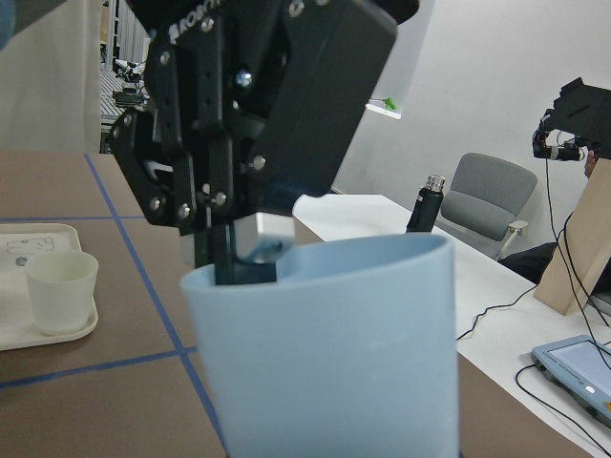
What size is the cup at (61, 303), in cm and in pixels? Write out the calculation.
Actual size ≈ 10.1 cm
Edge pixels: (61, 250), (61, 334)
Size in pixels = 334 - 250 = 84 px
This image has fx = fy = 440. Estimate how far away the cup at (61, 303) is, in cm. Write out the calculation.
Depth = focal length · actual size / size in pixels = 440 · 10.1 / 84 = 52.9 cm
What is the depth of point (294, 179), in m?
0.142
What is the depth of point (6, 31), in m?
0.196
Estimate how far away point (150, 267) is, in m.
0.715
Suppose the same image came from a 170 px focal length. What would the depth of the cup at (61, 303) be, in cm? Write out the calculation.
Depth = focal length · actual size / size in pixels = 170 · 10.1 / 84 = 20.4 cm
